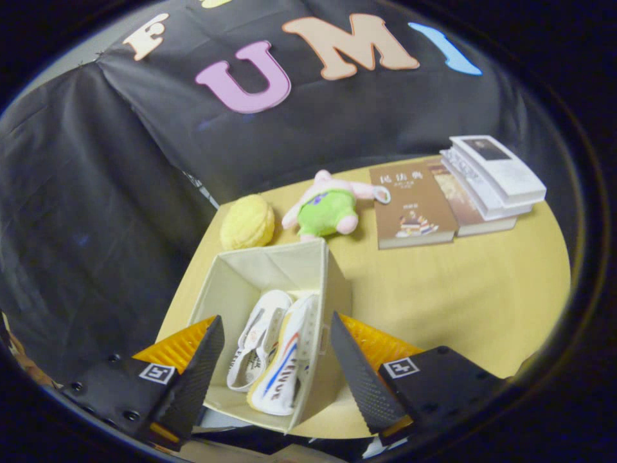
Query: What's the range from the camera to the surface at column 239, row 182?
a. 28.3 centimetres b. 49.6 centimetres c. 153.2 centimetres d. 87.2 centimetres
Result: d
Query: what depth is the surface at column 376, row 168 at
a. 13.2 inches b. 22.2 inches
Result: b
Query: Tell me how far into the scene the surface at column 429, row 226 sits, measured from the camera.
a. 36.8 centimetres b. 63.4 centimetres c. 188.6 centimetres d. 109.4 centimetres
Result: a
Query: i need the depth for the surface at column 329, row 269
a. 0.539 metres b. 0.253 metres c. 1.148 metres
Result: b
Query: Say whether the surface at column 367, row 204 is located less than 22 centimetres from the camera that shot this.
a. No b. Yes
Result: a
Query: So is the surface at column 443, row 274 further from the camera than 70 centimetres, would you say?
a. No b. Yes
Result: a
